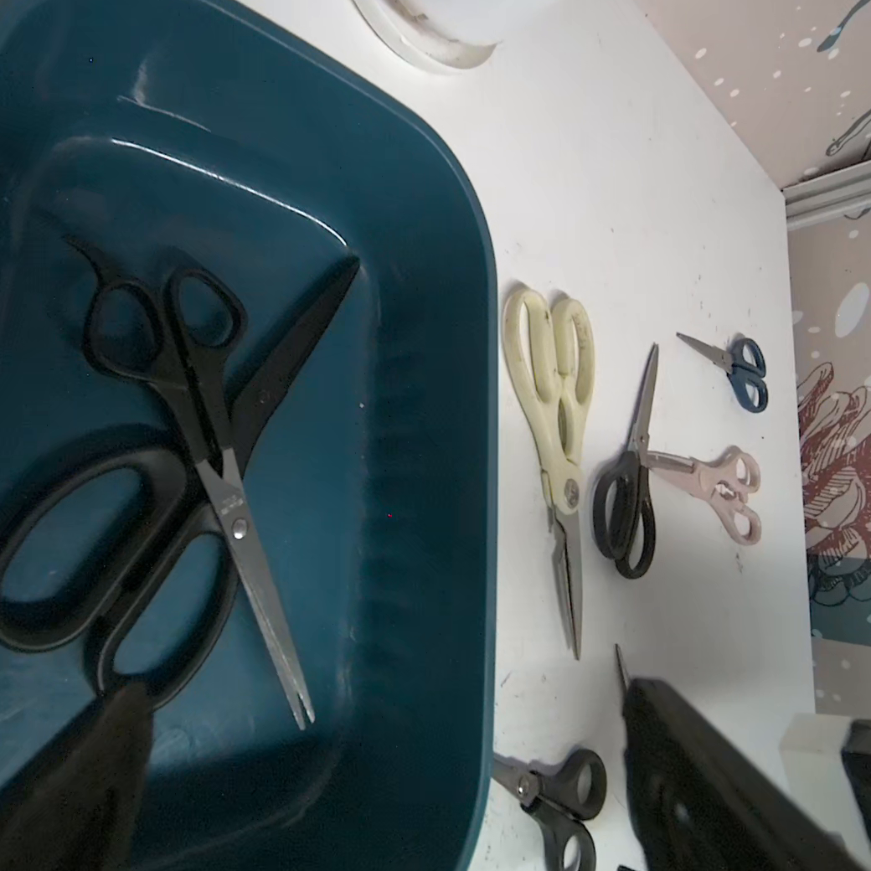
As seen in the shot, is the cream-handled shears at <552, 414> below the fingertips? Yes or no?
No.
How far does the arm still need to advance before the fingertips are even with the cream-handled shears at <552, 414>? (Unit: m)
Something like 0.221 meters.
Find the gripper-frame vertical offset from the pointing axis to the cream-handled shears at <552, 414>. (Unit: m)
Shift 0.074 meters down.
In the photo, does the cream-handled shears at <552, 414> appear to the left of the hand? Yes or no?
no
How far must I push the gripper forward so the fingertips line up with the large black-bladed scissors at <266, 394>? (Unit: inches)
4.8 inches more.
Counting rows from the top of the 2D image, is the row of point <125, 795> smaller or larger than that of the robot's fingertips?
The row number is larger for point <125, 795>.
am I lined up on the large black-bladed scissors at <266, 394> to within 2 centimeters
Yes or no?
no
